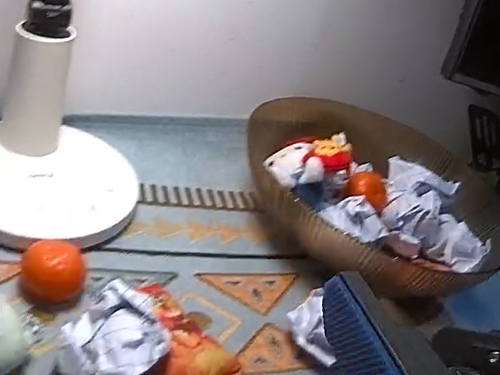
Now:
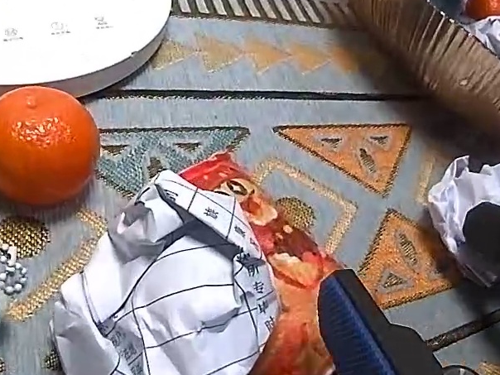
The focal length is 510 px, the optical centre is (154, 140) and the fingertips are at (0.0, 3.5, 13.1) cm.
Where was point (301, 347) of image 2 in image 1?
out of view
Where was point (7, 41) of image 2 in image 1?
[37, 212]
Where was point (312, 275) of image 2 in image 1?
[193, 342]
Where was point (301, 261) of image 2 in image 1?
[189, 335]
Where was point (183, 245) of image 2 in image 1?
[120, 312]
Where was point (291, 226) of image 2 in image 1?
[189, 320]
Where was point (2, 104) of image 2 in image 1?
[34, 248]
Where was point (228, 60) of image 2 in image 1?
[172, 233]
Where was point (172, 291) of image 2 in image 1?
[112, 330]
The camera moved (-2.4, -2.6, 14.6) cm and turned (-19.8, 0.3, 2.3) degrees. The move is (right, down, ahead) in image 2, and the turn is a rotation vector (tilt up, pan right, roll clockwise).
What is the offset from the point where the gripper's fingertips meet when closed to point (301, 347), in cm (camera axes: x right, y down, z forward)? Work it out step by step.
In image 1: out of view, so can't triangulate
Depth: about 13.1 cm
Right of the camera: about 4.1 cm
Down from the camera: about 5.8 cm
From the fingertips = (right, down, depth) - fingertips = (4.1, 5.8, 13.1) - (0.0, 3.5, 13.1) = (4.1, 2.3, 0.0) cm
Would closing now pinch that exact spot? no
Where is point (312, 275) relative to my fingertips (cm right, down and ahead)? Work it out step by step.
In image 1: (193, 342)
Lens distortion: too large to triangulate
Depth: about 14.4 cm
Right of the camera: about 4.7 cm
Down from the camera: about 4.1 cm
From the fingertips = (right, down, depth) - fingertips = (4.7, 4.1, 14.4) - (0.0, 3.5, 13.1) = (4.7, 0.6, 1.3) cm
Would closing now pinch that exact spot? maybe
